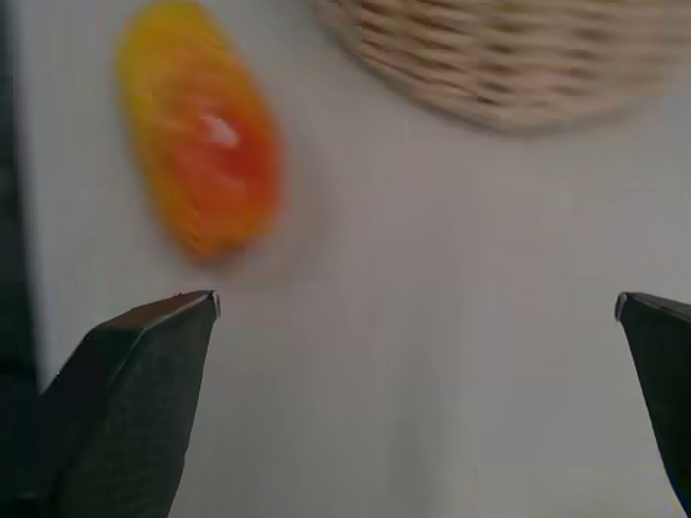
* **distance camera to the spot at (668,37) (inches):** 8
* **depth excess of the spot at (360,257) over the spot at (154,379) (inches):** 6
* **spatial distance the spot at (360,257) to the spot at (668,37) (inches):** 6
* **farther from lens, the spot at (102,405) or the spot at (51,221):** spot at (51,221)
